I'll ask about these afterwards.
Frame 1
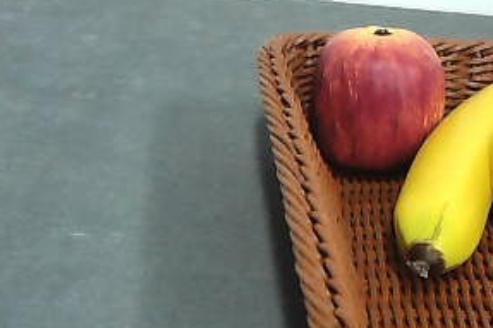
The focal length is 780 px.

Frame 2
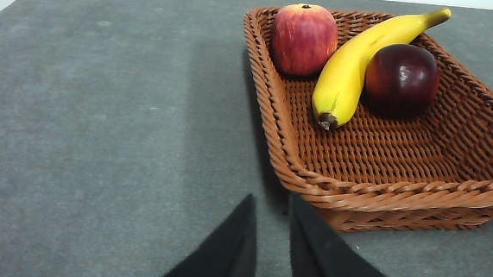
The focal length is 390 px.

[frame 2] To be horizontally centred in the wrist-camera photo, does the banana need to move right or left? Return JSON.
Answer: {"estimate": "left"}
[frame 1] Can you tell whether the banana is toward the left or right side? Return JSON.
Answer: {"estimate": "right"}
